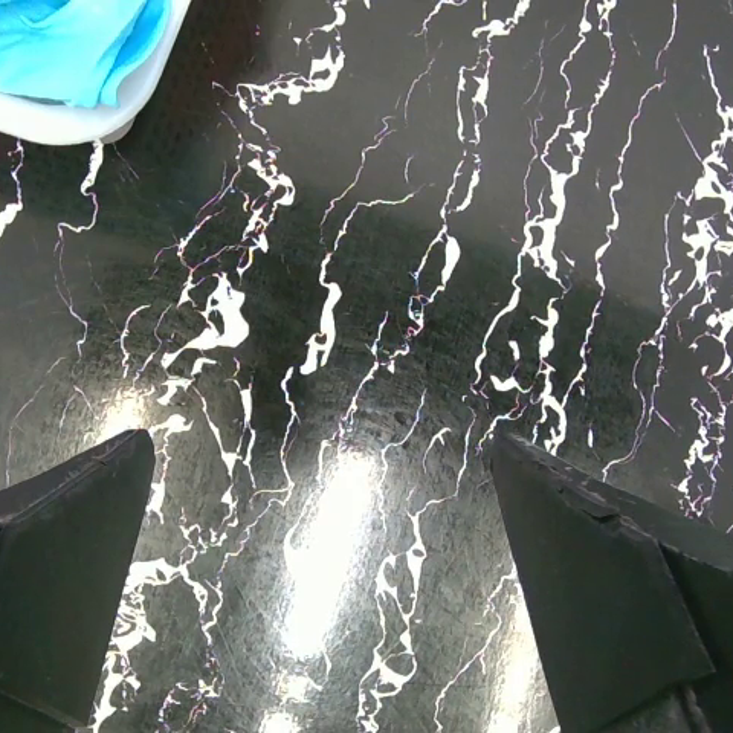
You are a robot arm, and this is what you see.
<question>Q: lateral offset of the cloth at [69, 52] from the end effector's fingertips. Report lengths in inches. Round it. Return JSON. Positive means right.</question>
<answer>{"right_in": -3}</answer>
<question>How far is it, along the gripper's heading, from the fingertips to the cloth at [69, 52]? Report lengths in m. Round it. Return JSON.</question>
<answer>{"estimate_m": 0.13}</answer>
